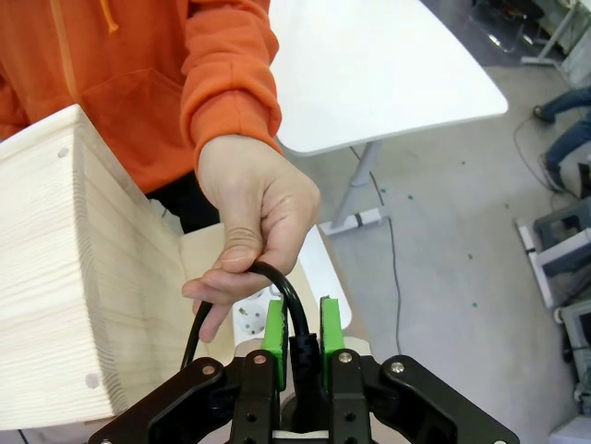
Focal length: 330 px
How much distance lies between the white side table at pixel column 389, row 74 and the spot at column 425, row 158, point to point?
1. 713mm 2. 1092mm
2. 1092mm
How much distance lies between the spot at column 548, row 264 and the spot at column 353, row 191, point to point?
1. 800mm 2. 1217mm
2. 1217mm
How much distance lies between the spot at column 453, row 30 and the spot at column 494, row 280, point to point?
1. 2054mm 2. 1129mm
1. 2054mm
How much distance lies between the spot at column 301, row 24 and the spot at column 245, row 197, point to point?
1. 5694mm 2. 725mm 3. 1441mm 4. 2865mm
2. 725mm
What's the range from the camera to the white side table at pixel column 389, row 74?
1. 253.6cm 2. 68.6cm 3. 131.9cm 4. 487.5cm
2. 68.6cm
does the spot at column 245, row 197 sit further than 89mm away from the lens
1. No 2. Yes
2. Yes
